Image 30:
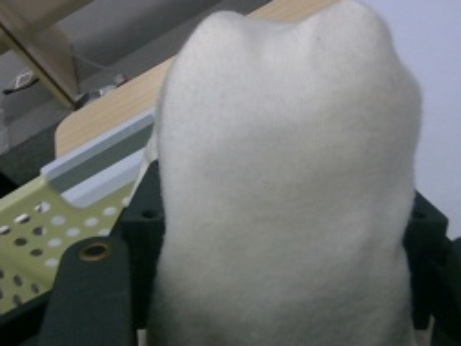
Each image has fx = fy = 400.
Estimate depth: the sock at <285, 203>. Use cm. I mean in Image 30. About 6.8 centimeters
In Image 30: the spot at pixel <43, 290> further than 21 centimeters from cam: Yes
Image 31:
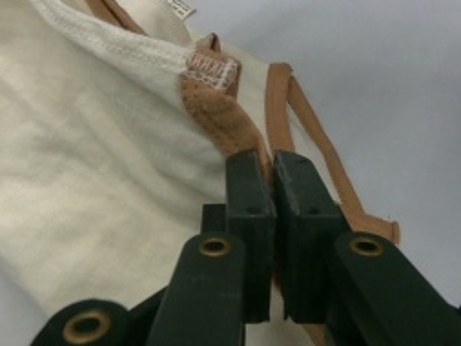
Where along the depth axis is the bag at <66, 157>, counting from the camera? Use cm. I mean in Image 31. About 17.3 centimeters
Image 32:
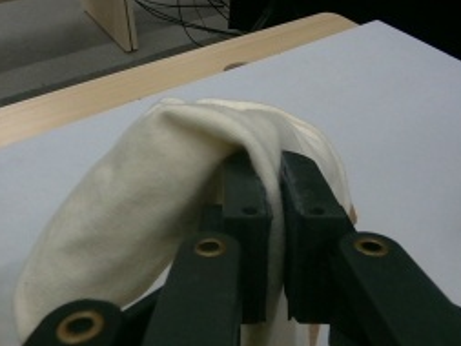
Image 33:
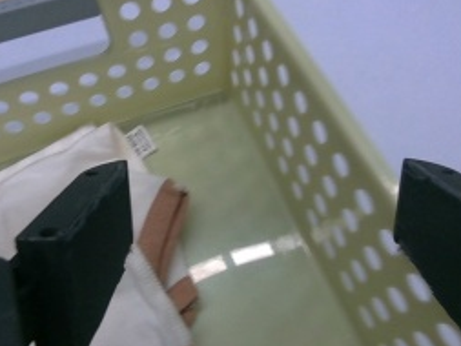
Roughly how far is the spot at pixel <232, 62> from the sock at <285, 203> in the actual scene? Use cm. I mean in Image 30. About 2.7 centimeters
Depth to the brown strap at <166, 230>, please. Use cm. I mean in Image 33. About 18.1 centimeters
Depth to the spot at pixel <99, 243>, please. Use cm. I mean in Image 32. About 11.4 centimeters
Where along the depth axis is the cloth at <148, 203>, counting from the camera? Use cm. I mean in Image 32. About 10.9 centimeters
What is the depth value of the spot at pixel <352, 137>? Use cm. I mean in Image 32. About 40.8 centimeters
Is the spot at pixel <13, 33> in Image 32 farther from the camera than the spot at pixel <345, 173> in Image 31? Yes
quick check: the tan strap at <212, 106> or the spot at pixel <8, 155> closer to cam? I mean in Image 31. The tan strap at <212, 106>
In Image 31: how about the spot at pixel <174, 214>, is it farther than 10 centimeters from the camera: Yes
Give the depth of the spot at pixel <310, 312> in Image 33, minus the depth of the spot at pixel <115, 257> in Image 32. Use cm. 6.4 centimeters
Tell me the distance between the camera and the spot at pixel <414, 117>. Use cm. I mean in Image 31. About 23.0 centimeters
